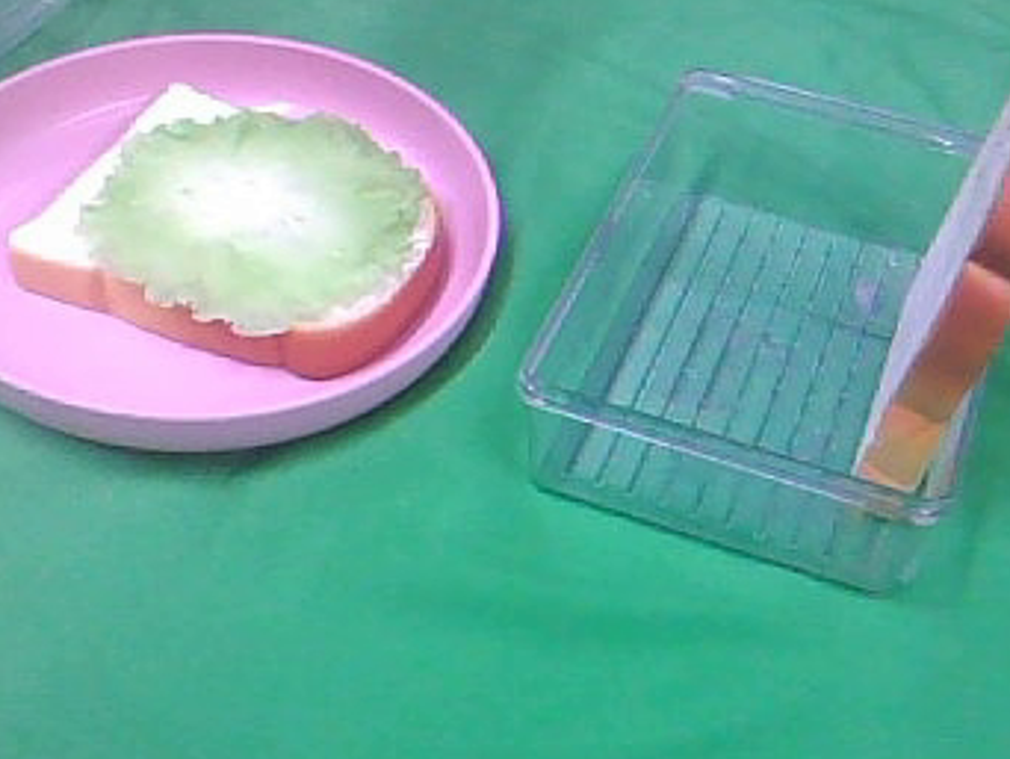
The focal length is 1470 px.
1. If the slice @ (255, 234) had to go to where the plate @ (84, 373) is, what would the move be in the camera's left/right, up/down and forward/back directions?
5.5 cm to the left; 4.8 cm down; 0.9 cm back.
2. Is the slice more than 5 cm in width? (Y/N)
Y.
